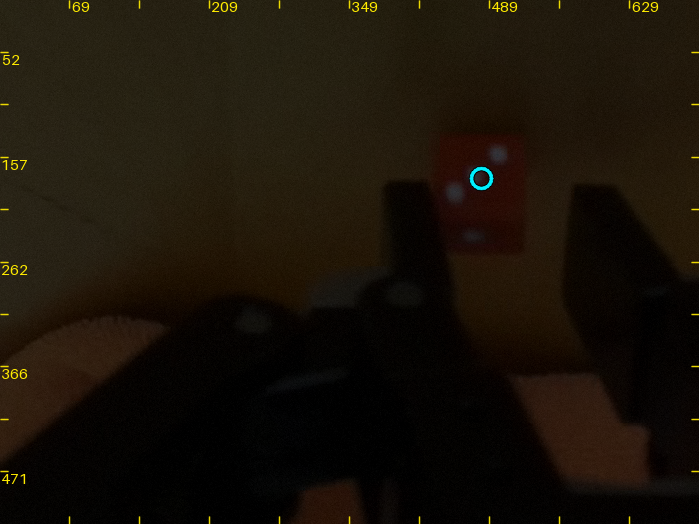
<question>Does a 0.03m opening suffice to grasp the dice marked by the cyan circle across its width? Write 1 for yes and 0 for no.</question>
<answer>1</answer>
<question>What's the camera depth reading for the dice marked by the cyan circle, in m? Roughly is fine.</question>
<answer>0.17m</answer>
